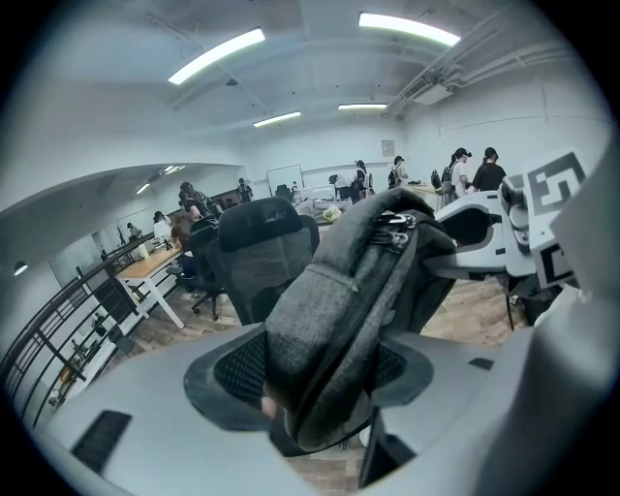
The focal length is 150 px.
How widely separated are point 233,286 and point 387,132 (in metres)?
6.59

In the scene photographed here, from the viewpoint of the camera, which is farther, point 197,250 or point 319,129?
point 319,129

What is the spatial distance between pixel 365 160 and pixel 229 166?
4971mm

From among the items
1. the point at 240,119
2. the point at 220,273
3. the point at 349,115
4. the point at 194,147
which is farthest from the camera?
the point at 349,115

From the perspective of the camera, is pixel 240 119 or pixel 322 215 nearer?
pixel 322 215

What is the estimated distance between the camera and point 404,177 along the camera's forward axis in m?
3.76

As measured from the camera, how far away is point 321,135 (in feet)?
14.35

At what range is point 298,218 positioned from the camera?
688 millimetres

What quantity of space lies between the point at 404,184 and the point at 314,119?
3748mm

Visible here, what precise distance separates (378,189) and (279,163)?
3898 millimetres

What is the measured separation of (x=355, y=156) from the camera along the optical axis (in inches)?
184.20

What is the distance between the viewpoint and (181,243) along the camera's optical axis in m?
1.55

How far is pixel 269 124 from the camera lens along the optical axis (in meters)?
4.18

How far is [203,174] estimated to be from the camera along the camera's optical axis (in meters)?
4.70

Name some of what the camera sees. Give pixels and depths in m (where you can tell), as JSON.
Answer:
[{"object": "black railing", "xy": [59, 329]}, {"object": "bag", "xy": [339, 299], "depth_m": 0.089}]

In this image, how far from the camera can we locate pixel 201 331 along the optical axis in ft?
4.33

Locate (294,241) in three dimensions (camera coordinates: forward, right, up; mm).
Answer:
(713, -74, 39)

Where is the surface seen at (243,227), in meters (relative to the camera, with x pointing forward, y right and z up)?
(0.599, -0.283, 0.097)
